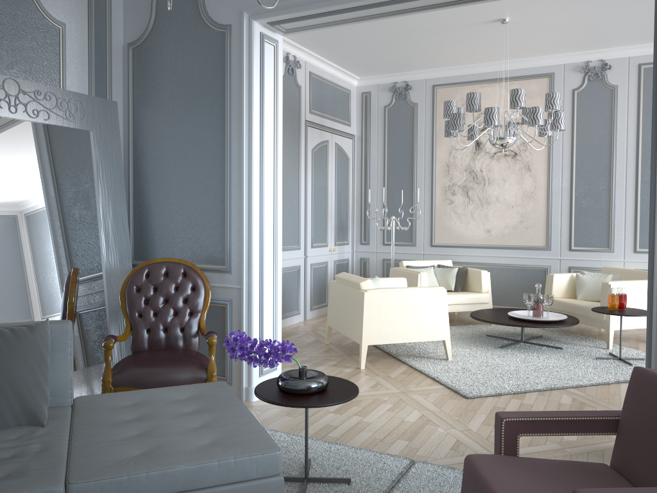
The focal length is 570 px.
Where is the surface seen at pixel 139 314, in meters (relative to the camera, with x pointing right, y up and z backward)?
(-1.06, -0.44, -3.19)

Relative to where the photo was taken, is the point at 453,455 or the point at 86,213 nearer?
the point at 453,455

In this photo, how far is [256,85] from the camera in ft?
10.7

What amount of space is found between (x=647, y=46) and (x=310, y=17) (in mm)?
3954

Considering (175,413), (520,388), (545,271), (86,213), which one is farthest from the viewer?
(545,271)

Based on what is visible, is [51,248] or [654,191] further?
[51,248]

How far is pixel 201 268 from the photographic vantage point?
342cm

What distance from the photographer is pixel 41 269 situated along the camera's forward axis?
3.03 m

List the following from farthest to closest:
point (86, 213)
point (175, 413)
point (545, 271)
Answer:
point (545, 271) > point (86, 213) > point (175, 413)

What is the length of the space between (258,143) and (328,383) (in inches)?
61.3

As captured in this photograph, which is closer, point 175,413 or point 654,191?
point 175,413

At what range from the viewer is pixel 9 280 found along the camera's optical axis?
113 inches

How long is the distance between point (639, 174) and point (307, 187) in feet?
10.7

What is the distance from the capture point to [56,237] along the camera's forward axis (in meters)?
3.12

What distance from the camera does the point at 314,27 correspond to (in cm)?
331

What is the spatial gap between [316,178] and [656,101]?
3969mm

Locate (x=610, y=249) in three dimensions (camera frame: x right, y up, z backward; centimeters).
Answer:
(282, -13, -568)

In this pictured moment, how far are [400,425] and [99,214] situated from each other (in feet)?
6.92

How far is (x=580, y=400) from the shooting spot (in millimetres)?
3368

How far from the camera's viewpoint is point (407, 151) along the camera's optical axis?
663 centimetres

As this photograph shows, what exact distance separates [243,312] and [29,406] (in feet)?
4.93

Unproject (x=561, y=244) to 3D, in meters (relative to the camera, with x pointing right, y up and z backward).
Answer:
(2.41, -0.08, -5.90)

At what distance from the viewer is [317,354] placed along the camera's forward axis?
444 centimetres
